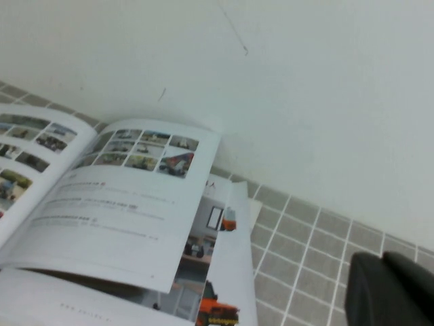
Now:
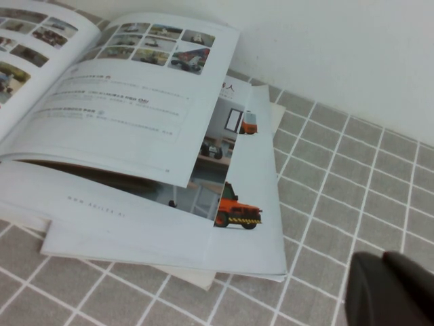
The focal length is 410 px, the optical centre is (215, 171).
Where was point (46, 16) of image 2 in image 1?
[49, 122]
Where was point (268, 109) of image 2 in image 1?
[247, 205]
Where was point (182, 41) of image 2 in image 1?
[169, 147]
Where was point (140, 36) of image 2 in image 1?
[133, 142]
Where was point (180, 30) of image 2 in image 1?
[168, 136]
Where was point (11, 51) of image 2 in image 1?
[16, 159]
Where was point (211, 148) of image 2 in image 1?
[193, 247]
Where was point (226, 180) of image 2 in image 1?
[206, 279]
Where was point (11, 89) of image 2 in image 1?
[13, 197]
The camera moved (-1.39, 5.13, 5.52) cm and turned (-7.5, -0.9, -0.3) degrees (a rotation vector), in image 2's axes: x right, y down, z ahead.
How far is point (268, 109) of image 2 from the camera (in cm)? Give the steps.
Same point in image 1: (247, 205)
Lens distortion: small
Corrected for the turn = (247, 205) rotated by (7.5, 0.9, 0.3) degrees = (253, 151)
Disparity in y = 151 − 109 = 42 px
Pixels from centre = 151 − 171 = -20 px
Depth = (focal length × move down − pixels from centre × move ahead) / disparity = (410 × 5.13 − (-20) × 5.52) / 42 = (2103.3 − (-110.4)) / 42 = 2213.7 / 42 = 52.7 cm
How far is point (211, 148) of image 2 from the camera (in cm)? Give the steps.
Same point in image 1: (193, 247)
Lens distortion: small
Corrected for the turn = (193, 247) rotated by (7.5, 0.9, 0.3) degrees = (199, 192)
Disparity in y = 192 − 148 = 44 px
Pixels from centre = 192 − 171 = 21 px
Depth = (focal length × move down − pixels from centre × move ahead) / disparity = (410 × 5.13 − 21 × 5.52) / 44 = (2103.3 − 115.92) / 44 = 1987.38 / 44 = 45.2 cm
